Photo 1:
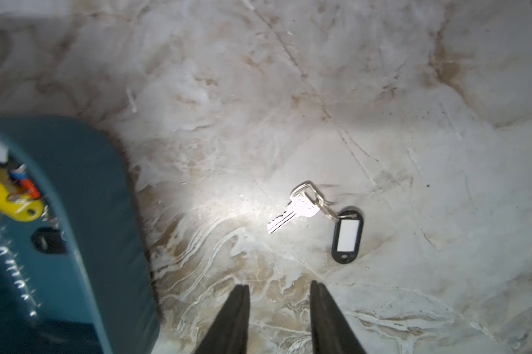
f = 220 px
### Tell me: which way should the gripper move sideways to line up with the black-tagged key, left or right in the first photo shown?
right

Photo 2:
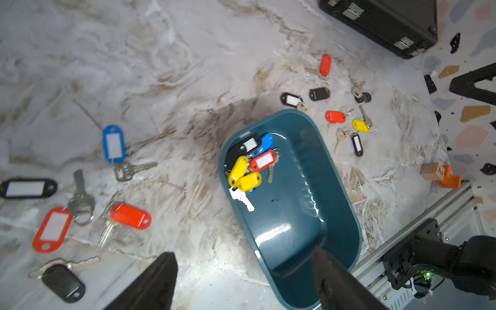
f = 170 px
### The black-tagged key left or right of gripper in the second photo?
left

